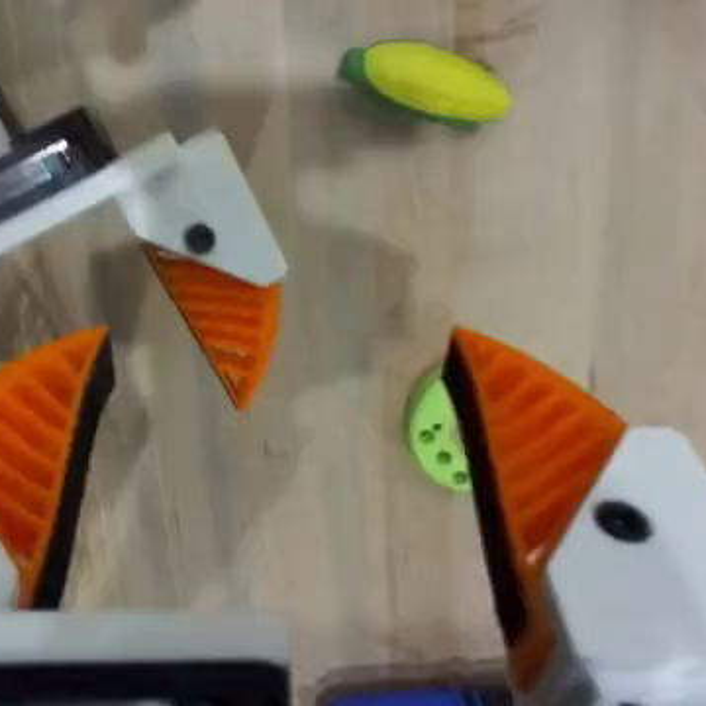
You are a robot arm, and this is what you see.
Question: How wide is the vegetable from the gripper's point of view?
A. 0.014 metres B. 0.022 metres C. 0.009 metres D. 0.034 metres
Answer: D. 0.034 metres

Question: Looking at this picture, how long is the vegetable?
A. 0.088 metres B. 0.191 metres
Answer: A. 0.088 metres

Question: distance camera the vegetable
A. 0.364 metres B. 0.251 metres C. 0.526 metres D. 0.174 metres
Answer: A. 0.364 metres

